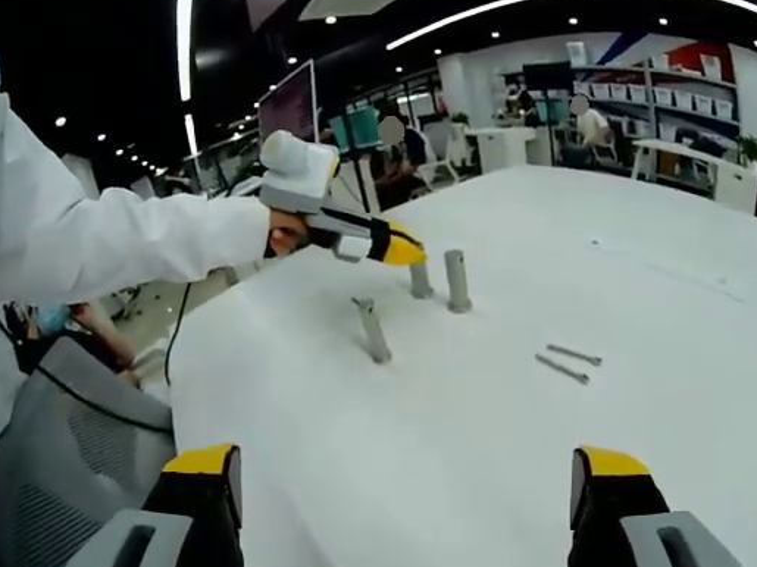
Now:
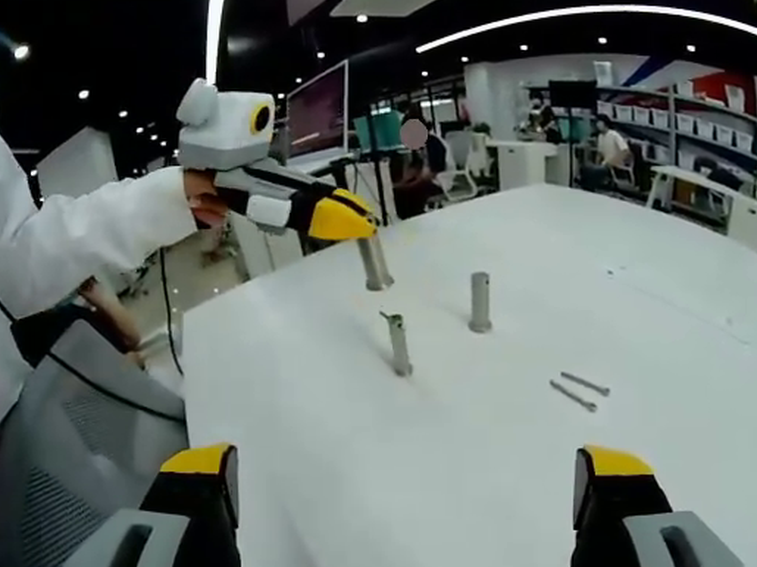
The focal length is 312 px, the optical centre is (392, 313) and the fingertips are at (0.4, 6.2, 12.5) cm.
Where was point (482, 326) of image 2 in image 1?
[462, 306]
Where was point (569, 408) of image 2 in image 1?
[557, 382]
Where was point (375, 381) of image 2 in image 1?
[356, 370]
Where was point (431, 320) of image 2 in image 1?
[409, 305]
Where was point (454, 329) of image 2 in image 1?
[434, 312]
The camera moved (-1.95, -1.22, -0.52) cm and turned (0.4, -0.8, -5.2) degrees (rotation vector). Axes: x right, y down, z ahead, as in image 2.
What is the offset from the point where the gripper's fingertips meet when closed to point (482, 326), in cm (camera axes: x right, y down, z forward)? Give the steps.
Same point in image 1: (462, 306)
Lens distortion: too large to triangulate
Estimated depth ≈ 33.3 cm
Right of the camera ≈ 10.0 cm
Down from the camera ≈ 1.5 cm
From the fingertips = (right, down, depth) - fingertips = (10.0, 1.5, 33.3) - (0.4, 6.2, 12.5) = (9.6, -4.7, 20.8) cm
Between the fingers? no
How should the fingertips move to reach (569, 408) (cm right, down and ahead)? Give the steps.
Same point in image 1: (557, 382)
Lens distortion: too large to triangulate
Estimated depth ≈ 22.7 cm
Right of the camera ≈ 15.1 cm
Down from the camera ≈ 8.1 cm
From the fingertips = (right, down, depth) - fingertips = (15.1, 8.1, 22.7) - (0.4, 6.2, 12.5) = (14.7, 1.9, 10.2) cm
Between the fingers? no
